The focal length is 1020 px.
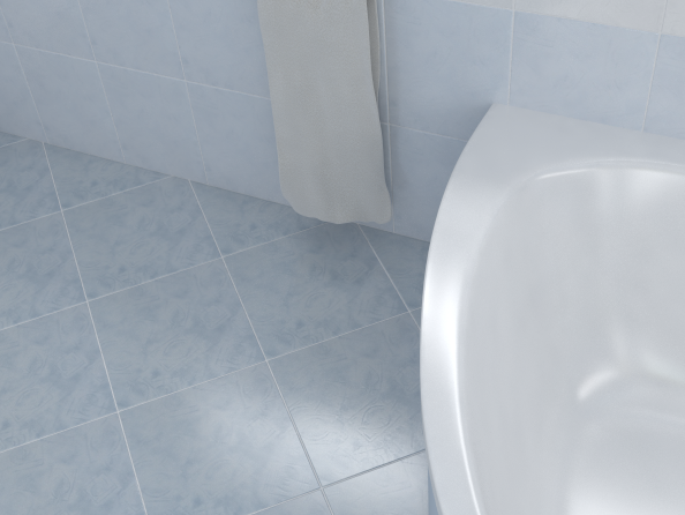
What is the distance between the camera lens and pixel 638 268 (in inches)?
77.8

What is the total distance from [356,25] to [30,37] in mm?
956

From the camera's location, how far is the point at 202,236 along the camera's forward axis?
247cm

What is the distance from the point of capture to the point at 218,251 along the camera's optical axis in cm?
243

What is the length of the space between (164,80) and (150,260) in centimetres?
43

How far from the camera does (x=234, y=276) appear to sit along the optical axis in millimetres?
2373

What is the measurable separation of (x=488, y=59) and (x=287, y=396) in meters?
0.79

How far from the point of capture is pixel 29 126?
273cm

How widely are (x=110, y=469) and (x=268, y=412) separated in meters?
0.34

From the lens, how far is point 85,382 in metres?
2.19

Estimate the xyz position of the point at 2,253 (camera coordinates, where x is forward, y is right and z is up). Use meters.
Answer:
(2.47, -0.84, 0.01)

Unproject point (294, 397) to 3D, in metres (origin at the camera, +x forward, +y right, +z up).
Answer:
(2.13, -0.10, -0.29)

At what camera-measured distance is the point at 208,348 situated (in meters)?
2.23

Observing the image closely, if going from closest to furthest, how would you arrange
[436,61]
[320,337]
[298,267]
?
[436,61]
[320,337]
[298,267]

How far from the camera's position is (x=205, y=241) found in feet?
8.06

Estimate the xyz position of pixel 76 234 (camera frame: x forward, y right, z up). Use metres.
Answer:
(2.50, -0.66, 0.06)

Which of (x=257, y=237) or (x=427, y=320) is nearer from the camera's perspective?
(x=427, y=320)

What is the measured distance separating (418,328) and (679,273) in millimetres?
552

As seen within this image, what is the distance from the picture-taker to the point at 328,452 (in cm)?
204

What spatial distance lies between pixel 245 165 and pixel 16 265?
61cm

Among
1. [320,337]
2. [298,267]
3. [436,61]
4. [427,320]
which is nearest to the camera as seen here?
[427,320]

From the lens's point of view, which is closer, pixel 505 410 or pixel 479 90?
pixel 505 410
